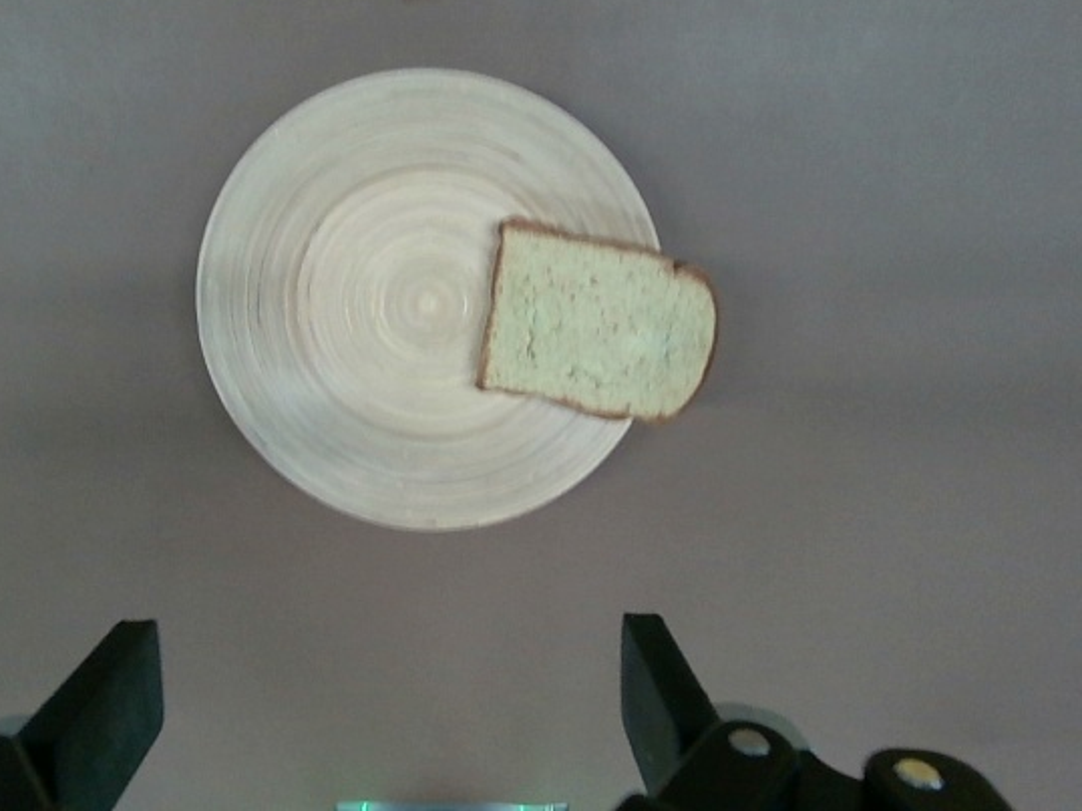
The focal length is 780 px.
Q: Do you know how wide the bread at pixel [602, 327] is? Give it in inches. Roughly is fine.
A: Approx. 6 in
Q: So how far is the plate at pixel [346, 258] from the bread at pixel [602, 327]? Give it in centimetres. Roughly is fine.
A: Approx. 17 cm
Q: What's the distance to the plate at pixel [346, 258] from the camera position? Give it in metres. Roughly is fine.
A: Approx. 0.52 m
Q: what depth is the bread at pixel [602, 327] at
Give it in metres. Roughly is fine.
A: Approx. 0.48 m
